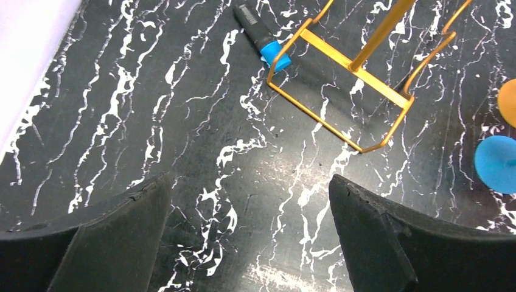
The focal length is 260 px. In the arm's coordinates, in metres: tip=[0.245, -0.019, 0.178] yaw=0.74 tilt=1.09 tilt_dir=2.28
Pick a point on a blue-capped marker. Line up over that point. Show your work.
Blue-capped marker: at (268, 45)
Where the gripper would land: (242, 193)
Offset right in the image ≈ 0.029 m
Offset up in the image ≈ 0.181 m
Image right, in the arm's axes = (cos(yaw), sin(yaw)) = (cos(0.74), sin(0.74)) = (0.738, 0.674)
Image up, in the arm's axes = (-sin(yaw), cos(yaw)) = (-0.674, 0.738)
Move = offset right × image right + offset up × image up = 0.029 × (0.738, 0.674) + 0.181 × (-0.674, 0.738) = (-0.101, 0.153) m
Target = tip + move = (0.245, -0.019) + (-0.101, 0.153) = (0.144, 0.134) m
Length of the move = √((-0.101)² + 0.153²) = 0.183 m
Lined up already (within 0.02 m)? 0.183 ≥ 0.02, so no
